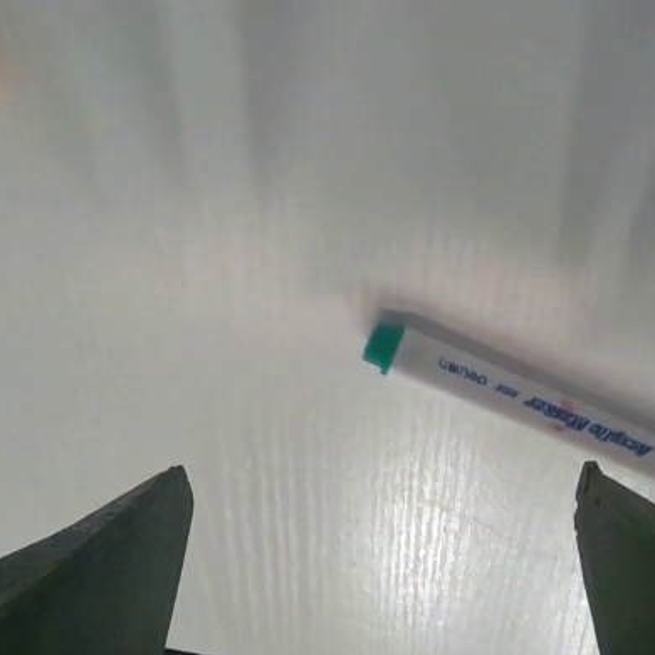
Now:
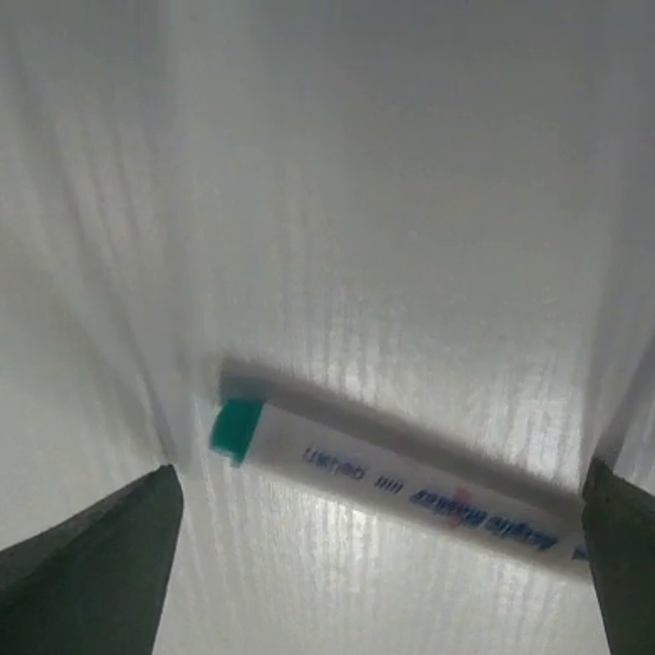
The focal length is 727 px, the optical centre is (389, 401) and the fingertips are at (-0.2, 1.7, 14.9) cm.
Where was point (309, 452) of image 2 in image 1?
[443, 360]
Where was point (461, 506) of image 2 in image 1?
[566, 412]
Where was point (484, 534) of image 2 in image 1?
[587, 438]
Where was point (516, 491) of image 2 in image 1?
[612, 407]
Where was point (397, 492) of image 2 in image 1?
[514, 397]
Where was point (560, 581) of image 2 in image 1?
[653, 489]
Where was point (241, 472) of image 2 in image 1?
[384, 378]
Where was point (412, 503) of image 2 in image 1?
[526, 406]
